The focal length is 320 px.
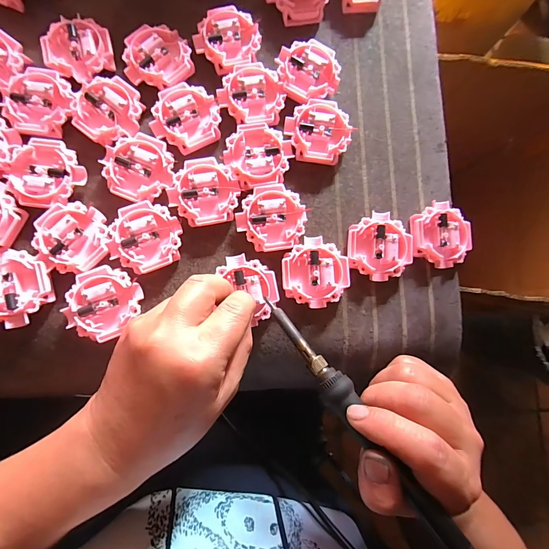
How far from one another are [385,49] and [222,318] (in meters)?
0.288

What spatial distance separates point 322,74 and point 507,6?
2.980 feet

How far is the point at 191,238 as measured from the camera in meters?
0.255

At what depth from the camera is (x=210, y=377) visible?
0.169 metres

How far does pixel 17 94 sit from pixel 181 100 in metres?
0.125

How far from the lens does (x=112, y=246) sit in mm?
241

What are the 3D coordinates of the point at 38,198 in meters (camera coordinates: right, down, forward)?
(-0.180, -0.058, 0.243)

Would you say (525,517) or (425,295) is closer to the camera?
(425,295)

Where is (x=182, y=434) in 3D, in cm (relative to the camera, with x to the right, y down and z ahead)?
(-5.4, 9.4, 18.6)

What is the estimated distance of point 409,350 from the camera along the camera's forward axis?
0.871ft

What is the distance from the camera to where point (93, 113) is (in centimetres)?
25.3

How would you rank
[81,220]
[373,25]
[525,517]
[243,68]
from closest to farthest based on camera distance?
1. [81,220]
2. [243,68]
3. [373,25]
4. [525,517]

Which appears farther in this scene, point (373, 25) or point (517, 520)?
point (517, 520)

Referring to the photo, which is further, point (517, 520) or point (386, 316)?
point (517, 520)

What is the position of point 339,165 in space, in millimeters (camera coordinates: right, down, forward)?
(56, -94, 276)

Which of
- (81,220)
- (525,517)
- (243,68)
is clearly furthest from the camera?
(525,517)

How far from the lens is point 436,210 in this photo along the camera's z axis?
0.266 m

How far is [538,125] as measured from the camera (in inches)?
24.48

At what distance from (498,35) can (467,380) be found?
3.323ft

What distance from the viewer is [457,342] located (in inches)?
10.54

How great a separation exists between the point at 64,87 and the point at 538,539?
157.1 cm

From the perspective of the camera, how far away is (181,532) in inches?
8.86

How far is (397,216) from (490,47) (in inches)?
38.82
